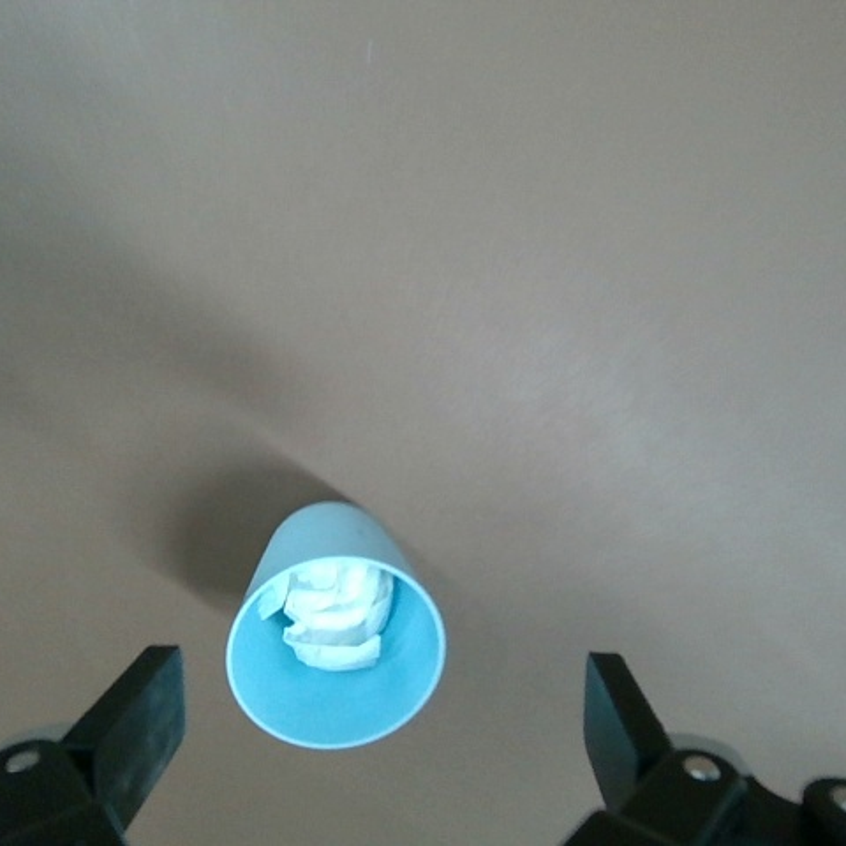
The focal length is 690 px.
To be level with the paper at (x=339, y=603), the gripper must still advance 9.9 centimetres.
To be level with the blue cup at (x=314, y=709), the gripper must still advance 8.7 centimetres.
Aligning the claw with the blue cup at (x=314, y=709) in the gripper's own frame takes 3.3 centimetres to the left and 5.0 centimetres down.
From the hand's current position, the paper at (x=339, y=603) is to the left.
